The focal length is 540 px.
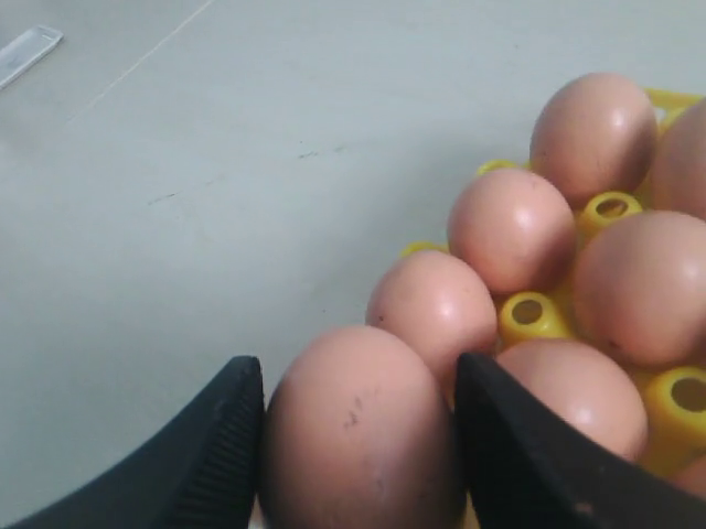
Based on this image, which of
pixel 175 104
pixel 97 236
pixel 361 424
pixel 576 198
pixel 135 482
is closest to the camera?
pixel 135 482

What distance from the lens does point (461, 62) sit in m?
0.364

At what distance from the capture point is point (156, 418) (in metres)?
0.273

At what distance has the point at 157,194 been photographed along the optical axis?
41.4 cm

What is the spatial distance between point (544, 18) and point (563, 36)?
1.16 inches

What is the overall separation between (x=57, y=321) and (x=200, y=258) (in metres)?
0.110

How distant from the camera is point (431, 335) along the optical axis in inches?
6.26

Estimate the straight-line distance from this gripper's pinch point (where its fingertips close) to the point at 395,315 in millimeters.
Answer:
45

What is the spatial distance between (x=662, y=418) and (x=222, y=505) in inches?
4.37

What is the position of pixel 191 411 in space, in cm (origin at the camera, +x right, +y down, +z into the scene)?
(-2.7, 2.9, 9.3)

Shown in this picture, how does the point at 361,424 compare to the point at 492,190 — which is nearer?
the point at 361,424

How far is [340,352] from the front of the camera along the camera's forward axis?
0.108 m

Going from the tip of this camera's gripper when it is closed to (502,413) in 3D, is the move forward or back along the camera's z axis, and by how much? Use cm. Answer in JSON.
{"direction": "back", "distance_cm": 3.2}

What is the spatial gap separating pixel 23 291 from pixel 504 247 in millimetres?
373

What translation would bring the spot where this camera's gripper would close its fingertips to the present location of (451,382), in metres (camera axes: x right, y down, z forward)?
(0.028, 0.008, 0.041)

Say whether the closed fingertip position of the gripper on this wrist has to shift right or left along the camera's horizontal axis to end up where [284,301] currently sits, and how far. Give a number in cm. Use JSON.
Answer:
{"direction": "left", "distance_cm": 3.7}

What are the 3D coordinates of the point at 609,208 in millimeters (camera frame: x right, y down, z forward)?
(87, -12, 186)

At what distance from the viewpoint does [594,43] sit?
320mm

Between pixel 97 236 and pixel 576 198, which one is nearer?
pixel 576 198

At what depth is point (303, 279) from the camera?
29.2 centimetres

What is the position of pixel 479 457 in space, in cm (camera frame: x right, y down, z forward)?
(2.4, 4.0, 10.1)

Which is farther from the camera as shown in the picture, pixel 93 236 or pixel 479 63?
pixel 93 236

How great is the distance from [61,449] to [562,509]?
0.295m

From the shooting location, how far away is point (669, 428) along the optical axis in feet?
0.450

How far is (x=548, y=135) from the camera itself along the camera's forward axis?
197mm

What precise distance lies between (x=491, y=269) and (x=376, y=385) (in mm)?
87

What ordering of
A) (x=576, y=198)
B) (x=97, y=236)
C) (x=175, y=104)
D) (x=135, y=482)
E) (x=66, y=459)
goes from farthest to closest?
(x=175, y=104)
(x=97, y=236)
(x=66, y=459)
(x=576, y=198)
(x=135, y=482)
